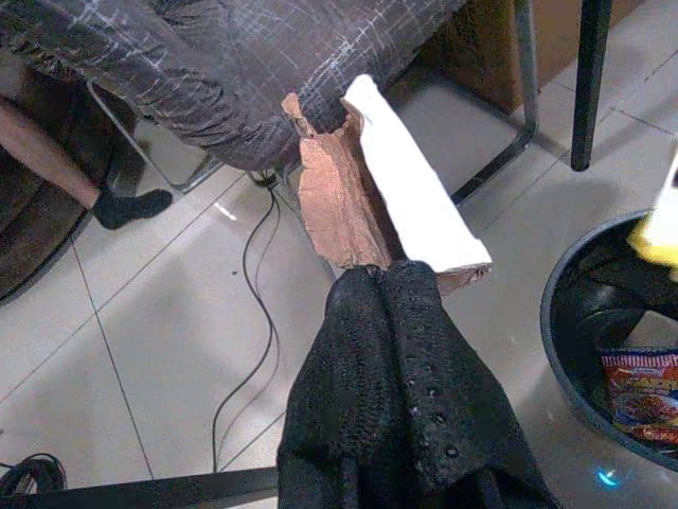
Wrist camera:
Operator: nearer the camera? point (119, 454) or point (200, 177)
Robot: point (119, 454)
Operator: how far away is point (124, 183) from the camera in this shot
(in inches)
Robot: 47 inches
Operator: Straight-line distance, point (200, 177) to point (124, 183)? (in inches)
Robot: 11 inches
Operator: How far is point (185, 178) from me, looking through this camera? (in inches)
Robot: 42 inches
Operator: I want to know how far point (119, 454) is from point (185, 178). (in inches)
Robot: 25 inches
